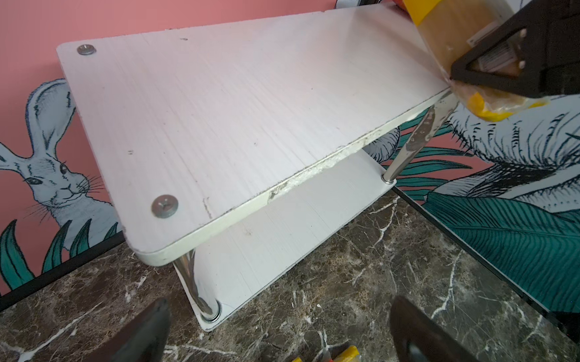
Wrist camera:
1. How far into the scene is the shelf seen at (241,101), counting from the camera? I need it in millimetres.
Roughly 169 millimetres.
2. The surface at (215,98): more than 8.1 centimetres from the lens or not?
yes
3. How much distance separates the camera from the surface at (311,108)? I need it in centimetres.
Roughly 18.0 centimetres from the viewpoint.
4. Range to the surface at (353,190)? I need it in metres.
Around 0.516 metres.
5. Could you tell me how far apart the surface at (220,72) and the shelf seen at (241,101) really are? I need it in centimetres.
Approximately 4.1 centimetres.
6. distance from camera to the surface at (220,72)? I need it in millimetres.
It's about 186 millimetres away.
